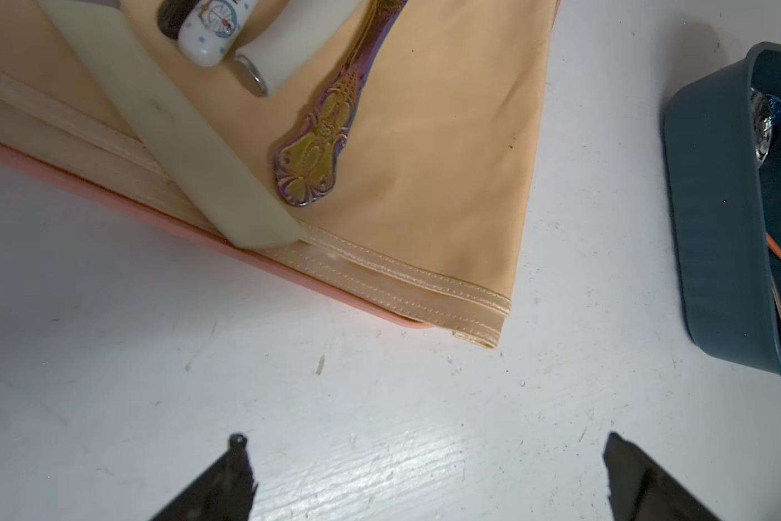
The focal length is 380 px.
To be level with the peach cloth near column 411, row 238, the gripper must still advance 4.1 in.
You point straight at the peach cloth near column 411, row 238 after moving 0.4 in to the left and 0.3 in up.
